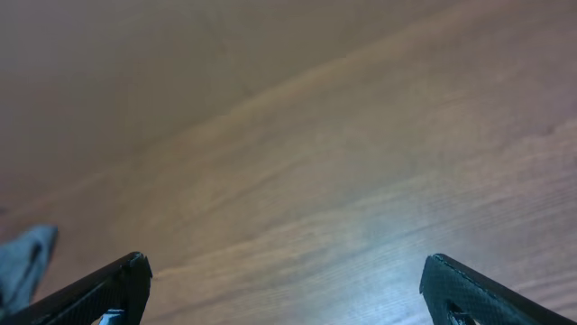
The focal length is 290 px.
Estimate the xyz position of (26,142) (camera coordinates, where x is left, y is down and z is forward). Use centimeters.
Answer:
(63.0, -4.6, 70.3)

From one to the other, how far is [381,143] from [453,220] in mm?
165

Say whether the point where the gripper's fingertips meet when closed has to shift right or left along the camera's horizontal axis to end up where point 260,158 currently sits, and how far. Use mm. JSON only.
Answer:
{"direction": "left", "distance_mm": 51}

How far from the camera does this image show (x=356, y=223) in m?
0.422

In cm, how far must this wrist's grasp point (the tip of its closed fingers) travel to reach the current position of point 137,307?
4.6

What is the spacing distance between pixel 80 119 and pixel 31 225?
34.4 cm

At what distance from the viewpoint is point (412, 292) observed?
1.132 feet

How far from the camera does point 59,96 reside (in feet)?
2.075

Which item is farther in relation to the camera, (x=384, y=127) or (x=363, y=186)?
(x=384, y=127)

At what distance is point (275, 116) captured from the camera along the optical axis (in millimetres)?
635

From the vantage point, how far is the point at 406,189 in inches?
16.64

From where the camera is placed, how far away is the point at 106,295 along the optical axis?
0.073 m

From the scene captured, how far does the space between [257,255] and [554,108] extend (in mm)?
477

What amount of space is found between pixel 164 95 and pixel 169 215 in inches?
11.03

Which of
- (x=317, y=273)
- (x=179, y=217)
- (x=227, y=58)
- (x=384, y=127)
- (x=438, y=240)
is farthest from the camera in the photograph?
(x=227, y=58)

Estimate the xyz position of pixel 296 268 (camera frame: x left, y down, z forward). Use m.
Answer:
(-0.015, 0.153, 0.418)

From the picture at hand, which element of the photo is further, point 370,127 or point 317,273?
point 370,127

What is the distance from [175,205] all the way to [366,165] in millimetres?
384

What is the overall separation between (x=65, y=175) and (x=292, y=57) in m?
0.700

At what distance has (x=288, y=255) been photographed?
17.12 inches

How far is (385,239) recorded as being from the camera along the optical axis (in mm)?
393

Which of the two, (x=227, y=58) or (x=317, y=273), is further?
(x=227, y=58)

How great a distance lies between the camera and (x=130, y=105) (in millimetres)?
680

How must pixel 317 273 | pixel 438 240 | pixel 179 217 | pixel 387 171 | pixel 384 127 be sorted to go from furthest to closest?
pixel 179 217
pixel 384 127
pixel 387 171
pixel 317 273
pixel 438 240

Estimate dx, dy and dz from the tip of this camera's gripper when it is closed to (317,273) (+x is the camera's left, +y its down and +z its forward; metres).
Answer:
(-0.044, 0.119, 0.308)

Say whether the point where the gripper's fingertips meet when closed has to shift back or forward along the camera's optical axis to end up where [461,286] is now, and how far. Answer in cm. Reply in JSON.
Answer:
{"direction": "back", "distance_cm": 2.0}

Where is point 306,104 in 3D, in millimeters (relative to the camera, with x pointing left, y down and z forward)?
(-43, -121, 620)
